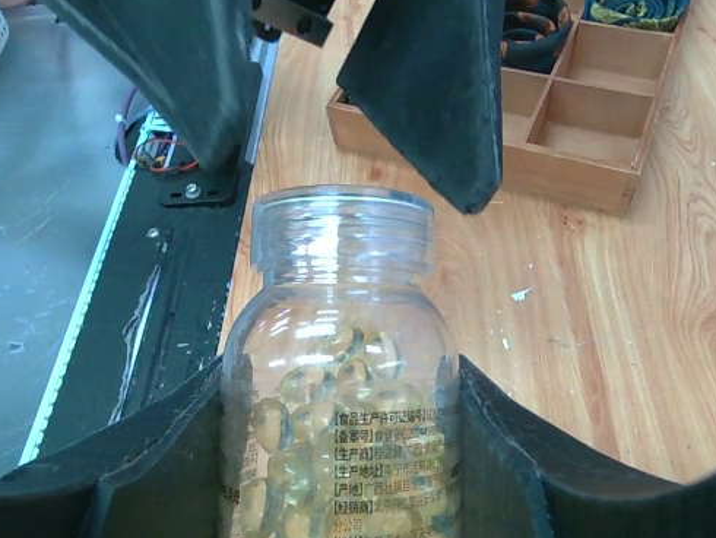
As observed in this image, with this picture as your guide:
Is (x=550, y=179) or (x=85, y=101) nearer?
(x=550, y=179)

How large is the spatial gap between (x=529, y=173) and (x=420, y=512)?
39.5cm

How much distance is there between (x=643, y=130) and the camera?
43.1cm

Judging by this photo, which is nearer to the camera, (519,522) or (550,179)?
(519,522)

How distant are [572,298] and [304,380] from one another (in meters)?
0.351

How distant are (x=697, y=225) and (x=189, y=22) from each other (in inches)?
17.29

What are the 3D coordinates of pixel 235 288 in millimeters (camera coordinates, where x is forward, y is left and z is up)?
(456, 97, -16)

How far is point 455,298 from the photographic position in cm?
42.1

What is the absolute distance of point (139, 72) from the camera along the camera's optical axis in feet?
0.353

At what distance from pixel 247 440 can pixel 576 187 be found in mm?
402

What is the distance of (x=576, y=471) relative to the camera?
73 millimetres

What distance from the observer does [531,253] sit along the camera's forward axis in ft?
1.430

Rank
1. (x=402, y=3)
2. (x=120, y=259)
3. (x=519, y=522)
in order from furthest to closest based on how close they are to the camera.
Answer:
(x=120, y=259) > (x=402, y=3) > (x=519, y=522)

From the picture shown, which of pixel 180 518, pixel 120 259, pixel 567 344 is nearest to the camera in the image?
pixel 180 518

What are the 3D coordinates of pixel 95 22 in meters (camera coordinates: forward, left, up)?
(0.115, 0.052, 0.049)

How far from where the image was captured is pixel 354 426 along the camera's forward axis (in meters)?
0.095

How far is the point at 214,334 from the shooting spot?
1.423 feet

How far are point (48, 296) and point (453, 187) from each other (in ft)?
1.420

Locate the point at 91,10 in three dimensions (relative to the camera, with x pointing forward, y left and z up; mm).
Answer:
(117, 54, 52)

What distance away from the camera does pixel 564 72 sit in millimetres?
507

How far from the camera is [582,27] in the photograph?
0.513 metres

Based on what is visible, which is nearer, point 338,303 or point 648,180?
point 338,303

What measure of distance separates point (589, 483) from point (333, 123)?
47.6 cm
